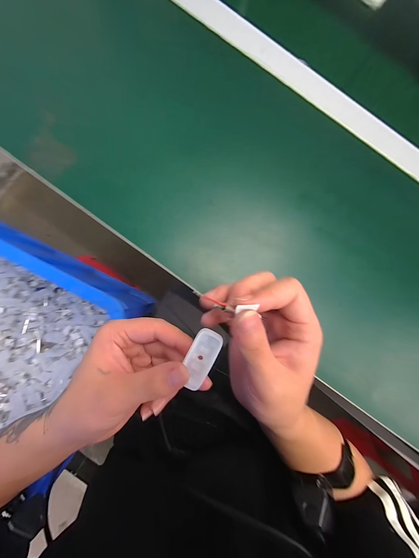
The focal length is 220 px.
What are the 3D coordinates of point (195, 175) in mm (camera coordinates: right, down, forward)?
(-34, -261, 568)

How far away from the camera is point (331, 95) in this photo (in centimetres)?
32.7

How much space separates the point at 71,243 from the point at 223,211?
25.22 inches

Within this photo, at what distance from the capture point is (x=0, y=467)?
0.589 ft

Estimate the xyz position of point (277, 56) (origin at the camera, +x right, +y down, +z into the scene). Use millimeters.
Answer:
(96, -315, 317)

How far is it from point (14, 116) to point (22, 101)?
27 millimetres

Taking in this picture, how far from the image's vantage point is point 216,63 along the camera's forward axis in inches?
16.02

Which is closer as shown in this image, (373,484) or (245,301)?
(245,301)

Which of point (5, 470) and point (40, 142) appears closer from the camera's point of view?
point (5, 470)

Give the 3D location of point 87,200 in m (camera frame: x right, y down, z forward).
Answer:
(-0.279, -0.181, 0.516)

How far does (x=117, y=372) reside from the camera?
0.548 ft

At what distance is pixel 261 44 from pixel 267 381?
0.427m

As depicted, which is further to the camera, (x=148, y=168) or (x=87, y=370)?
(x=148, y=168)

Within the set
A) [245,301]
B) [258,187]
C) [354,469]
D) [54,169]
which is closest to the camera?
[245,301]

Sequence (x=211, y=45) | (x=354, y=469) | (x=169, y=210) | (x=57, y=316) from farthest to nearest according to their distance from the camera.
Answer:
1. (x=169, y=210)
2. (x=57, y=316)
3. (x=211, y=45)
4. (x=354, y=469)

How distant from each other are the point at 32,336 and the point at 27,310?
0.060 meters

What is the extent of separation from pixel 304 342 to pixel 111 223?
1.796 feet

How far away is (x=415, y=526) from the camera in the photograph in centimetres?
22.7

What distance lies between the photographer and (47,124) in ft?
1.333

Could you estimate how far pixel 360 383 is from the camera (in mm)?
745

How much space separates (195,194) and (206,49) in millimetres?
272

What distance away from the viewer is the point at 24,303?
51.4 centimetres

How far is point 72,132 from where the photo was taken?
0.439 metres
